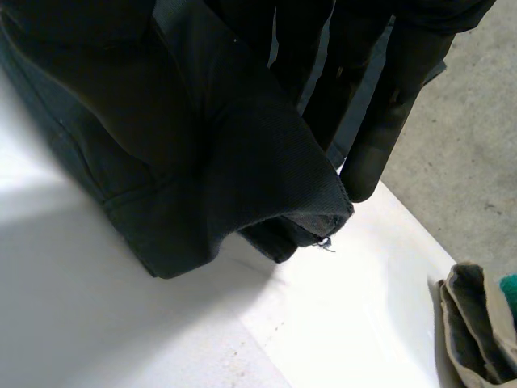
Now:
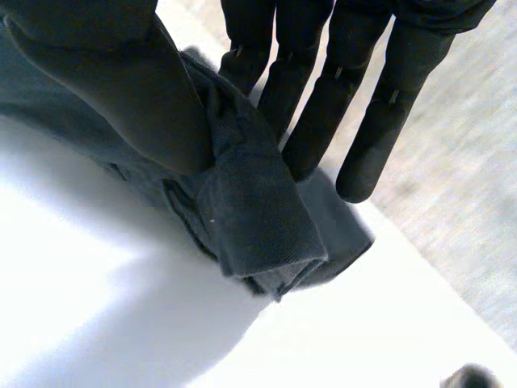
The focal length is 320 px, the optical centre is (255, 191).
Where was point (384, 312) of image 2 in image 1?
[385, 233]
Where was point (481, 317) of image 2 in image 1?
[450, 250]
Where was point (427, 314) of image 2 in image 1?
[414, 241]
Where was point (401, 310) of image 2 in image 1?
[397, 234]
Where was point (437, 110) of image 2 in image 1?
hidden
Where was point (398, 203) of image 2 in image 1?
hidden
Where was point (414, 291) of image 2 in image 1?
[402, 223]
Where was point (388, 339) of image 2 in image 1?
[392, 252]
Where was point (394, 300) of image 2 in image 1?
[390, 226]
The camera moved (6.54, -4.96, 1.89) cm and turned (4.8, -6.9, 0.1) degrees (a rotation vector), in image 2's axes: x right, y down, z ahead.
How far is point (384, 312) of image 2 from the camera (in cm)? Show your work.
In image 1: (385, 233)
Lens distortion: small
Corrected for the turn = (385, 233) rotated by (-4.8, 6.9, -0.1) degrees = (435, 264)
Shift in x = 435 - 384 = 51 px
Pixels from centre = 435 - 255 = 180 px
Depth = (focal length * move right - pixels from centre * move ahead) / shift = (320 * 6.54 - 180 * 1.89) / 51 = (2092.8 - 340.2) / 51 = 1752.6 / 51 = 34.4 cm
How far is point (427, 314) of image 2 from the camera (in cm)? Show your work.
In image 1: (414, 241)
Lens distortion: small
Corrected for the turn = (414, 241) rotated by (-4.8, 6.9, -0.1) degrees = (469, 273)
Shift in x = 469 - 427 = 42 px
Pixels from centre = 469 - 255 = 214 px
Depth = (focal length * move right - pixels from centre * move ahead) / shift = (320 * 6.54 - 214 * 1.89) / 42 = (2092.8 - 404.46) / 42 = 1688.34 / 42 = 40.2 cm
